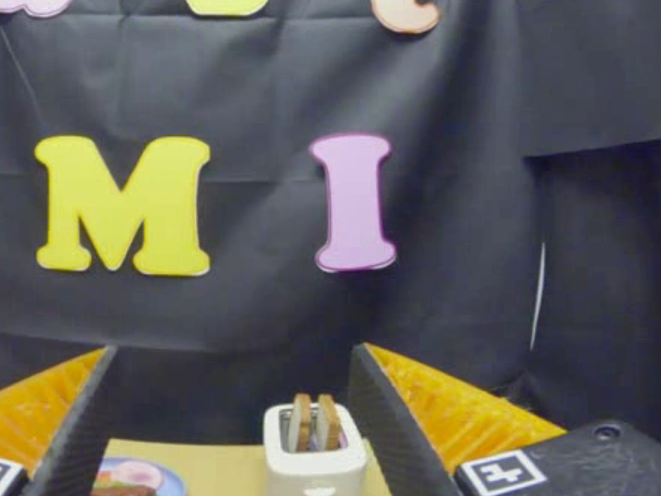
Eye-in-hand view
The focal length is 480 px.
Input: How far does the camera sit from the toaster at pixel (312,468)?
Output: about 19.9 in
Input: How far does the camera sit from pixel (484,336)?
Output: about 38.8 in
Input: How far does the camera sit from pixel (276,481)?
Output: about 19.7 in
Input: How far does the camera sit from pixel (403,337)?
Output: about 38.2 in
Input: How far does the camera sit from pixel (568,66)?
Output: about 33.6 in
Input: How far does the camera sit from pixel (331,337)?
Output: about 37.5 in
